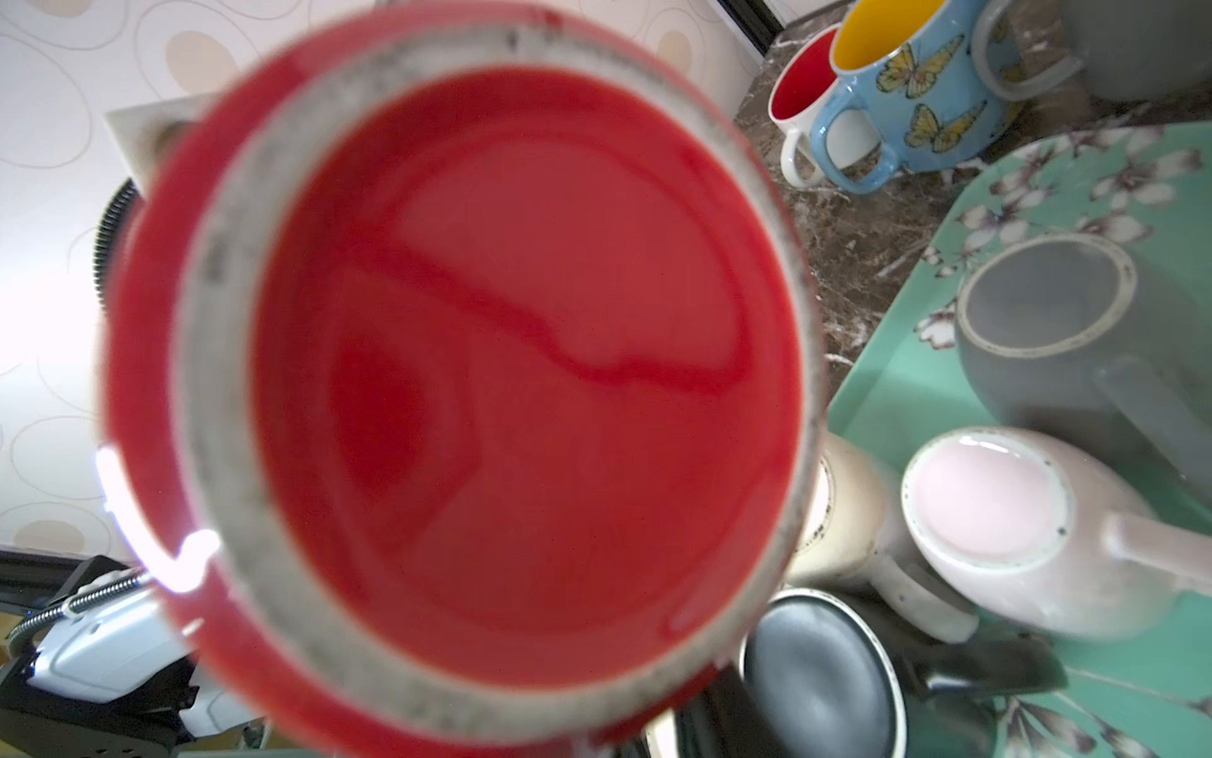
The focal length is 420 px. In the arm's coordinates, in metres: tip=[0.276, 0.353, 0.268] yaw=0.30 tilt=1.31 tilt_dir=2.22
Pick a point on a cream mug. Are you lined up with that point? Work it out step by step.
Cream mug: at (856, 548)
Spot straight below the gripper: (921, 677)
Offset right in the image ≈ -0.013 m
Offset up in the image ≈ 0.053 m
Image right, in the arm's axes = (cos(yaw), sin(yaw)) = (cos(0.30), sin(0.30)) = (0.955, 0.296)
Image up, in the arm's axes = (-sin(yaw), cos(yaw)) = (-0.296, 0.955)
Move = offset right * image right + offset up * image up = -0.013 * (0.955, 0.296) + 0.053 * (-0.296, 0.955) = (-0.028, 0.047) m
Goal = tip + move = (0.276, 0.353) + (-0.028, 0.047) = (0.248, 0.400) m
Length of the move = sqrt((-0.028)^2 + 0.047^2) = 0.055 m
Lined up (within 0.02 m)? 0.055 >= 0.02, so no
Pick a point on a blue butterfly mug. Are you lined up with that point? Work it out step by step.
Blue butterfly mug: at (903, 48)
Spot straight below the gripper: (921, 677)
Offset right in the image ≈ 0.127 m, after correcting for the viewing angle (in raw pixels, the point is left of the landing spot)
Offset up in the image ≈ 0.292 m
Image right, in the arm's axes = (cos(yaw), sin(yaw)) = (cos(0.30), sin(0.30)) = (0.955, 0.296)
Image up, in the arm's axes = (-sin(yaw), cos(yaw)) = (-0.296, 0.955)
Move = offset right * image right + offset up * image up = 0.127 * (0.955, 0.296) + 0.292 * (-0.296, 0.955) = (0.035, 0.316) m
Goal = tip + move = (0.276, 0.353) + (0.035, 0.316) = (0.311, 0.669) m
Length of the move = sqrt(0.035^2 + 0.316^2) = 0.318 m
Lined up (within 0.02 m)? 0.318 >= 0.02, so no
